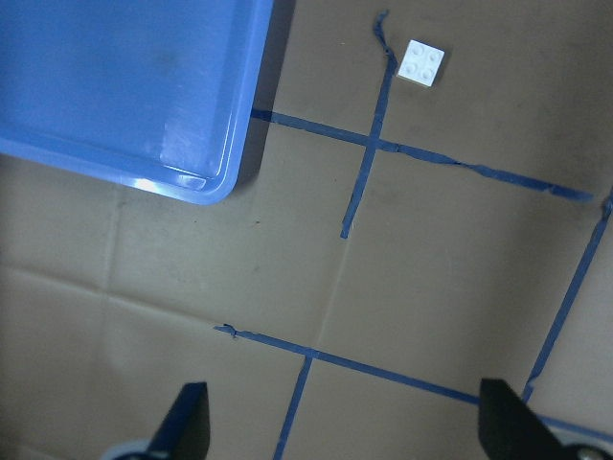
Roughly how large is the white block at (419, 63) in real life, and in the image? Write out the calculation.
Physical size ≈ 3.2 cm
Edges: (404, 57), (437, 70)
Size in the image = sqrt((437 - 404)^2 + (70 - 57)^2) = 35 px
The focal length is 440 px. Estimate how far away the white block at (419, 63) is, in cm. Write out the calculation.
Distance = focal length * physical size / size in the image = 440 * 3.2 / 35 = 40.2 cm
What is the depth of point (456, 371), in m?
0.487
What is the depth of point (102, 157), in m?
0.458
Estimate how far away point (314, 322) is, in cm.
49.1
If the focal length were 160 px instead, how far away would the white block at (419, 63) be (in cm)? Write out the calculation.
Distance = focal length * physical size / size in the image = 160 * 3.2 / 35 = 14.6 cm
